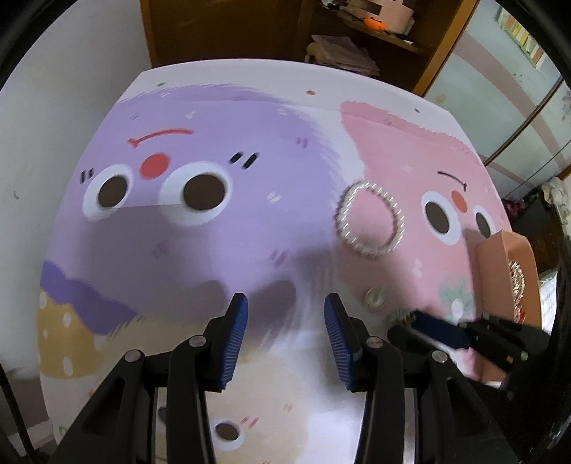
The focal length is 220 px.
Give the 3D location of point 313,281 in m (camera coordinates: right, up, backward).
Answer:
(0.021, -0.037, -0.164)

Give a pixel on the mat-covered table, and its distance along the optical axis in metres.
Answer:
(211,222), 0.172 metres

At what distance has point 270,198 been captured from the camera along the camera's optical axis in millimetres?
188

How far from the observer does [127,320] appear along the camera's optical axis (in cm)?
12.9

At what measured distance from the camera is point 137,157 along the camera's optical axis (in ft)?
0.62

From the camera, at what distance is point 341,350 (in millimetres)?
79

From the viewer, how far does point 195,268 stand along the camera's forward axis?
0.510ft

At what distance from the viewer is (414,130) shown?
0.924 ft

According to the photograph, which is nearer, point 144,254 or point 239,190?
point 144,254

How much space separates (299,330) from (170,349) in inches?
3.75

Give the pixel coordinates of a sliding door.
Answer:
[520, 91]

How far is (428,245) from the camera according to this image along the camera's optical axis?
195 mm

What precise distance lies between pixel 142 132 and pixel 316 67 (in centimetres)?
30.1

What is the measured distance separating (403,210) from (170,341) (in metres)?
0.24

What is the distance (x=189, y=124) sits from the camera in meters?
0.22

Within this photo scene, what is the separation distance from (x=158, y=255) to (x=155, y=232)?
0.02 meters

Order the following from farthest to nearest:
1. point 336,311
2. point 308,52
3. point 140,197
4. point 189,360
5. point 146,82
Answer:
point 308,52, point 146,82, point 140,197, point 336,311, point 189,360

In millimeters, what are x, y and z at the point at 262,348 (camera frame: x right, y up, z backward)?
(-15, -80, -139)

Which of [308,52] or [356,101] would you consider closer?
[356,101]
